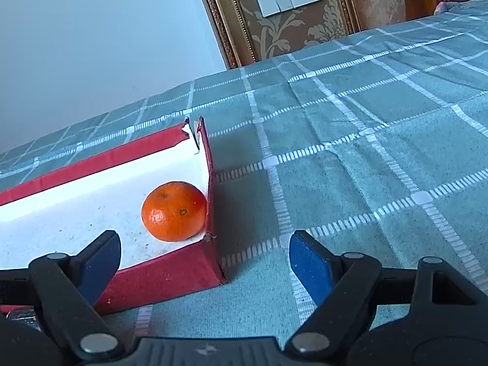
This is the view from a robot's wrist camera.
Q1. Would nudging the camera rightward bring the red box at pixel 44,215 closer to the middle of the view? Format: JSON
A1. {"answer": "no"}

Q2. Where would the red box at pixel 44,215 land, bottom or top, once the image is given a quarter-turn clockwise? Format: JSON
A2. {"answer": "top"}

